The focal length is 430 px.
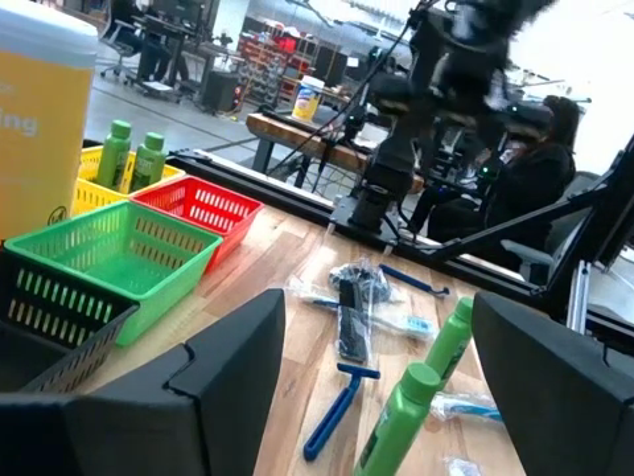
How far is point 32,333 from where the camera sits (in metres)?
0.337

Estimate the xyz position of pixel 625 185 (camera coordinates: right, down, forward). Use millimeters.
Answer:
(548, -93, 725)

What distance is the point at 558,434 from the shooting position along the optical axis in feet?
0.228

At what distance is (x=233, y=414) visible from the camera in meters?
0.072

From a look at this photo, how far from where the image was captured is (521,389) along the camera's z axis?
3.19 inches

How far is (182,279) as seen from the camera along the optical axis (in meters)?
0.382

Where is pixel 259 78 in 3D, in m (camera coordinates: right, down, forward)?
(-0.520, -1.454, 3.950)

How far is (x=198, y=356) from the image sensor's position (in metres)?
0.071

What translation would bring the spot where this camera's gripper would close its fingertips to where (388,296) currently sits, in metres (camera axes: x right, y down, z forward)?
(0.080, 0.058, 0.457)

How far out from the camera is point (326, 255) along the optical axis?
621 millimetres

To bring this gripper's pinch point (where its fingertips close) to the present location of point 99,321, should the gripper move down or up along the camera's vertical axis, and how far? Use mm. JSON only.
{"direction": "down", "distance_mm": 43}

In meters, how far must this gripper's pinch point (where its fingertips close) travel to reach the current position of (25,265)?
0.313

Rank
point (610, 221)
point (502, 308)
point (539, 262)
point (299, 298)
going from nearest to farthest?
point (502, 308), point (299, 298), point (610, 221), point (539, 262)

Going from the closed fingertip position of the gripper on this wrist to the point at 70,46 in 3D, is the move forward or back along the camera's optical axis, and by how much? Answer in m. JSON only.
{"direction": "forward", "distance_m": 0.223}

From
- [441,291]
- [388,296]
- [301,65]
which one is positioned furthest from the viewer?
[301,65]

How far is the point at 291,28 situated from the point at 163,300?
389.3 cm

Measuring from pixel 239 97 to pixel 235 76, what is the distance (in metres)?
0.187

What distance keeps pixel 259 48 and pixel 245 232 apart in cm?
377.1

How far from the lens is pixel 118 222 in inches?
17.80

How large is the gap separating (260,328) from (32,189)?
0.345 meters

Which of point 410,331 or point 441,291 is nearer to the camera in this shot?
point 410,331

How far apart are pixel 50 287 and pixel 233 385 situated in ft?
1.028

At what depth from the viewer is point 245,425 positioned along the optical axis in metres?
0.078

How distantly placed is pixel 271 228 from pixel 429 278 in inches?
10.91

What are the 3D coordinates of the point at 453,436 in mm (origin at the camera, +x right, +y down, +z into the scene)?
(119, 173, 364)

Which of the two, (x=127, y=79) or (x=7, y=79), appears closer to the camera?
(x=7, y=79)
